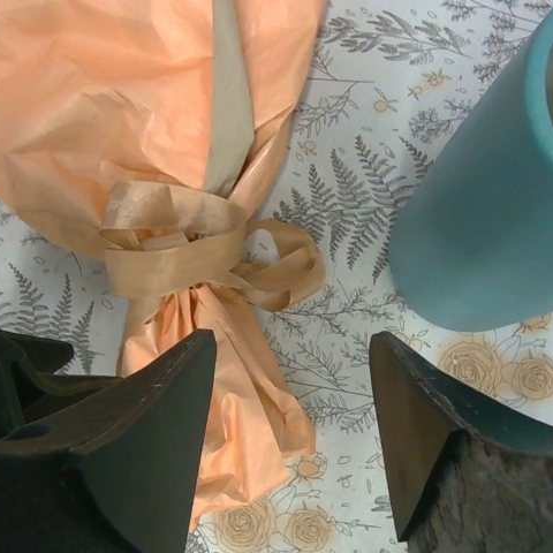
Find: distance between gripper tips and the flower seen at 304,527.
Around 21.1 cm to the flower seen at 304,527.

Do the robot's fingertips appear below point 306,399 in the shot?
No.

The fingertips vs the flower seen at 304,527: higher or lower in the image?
The fingertips are higher in the image.

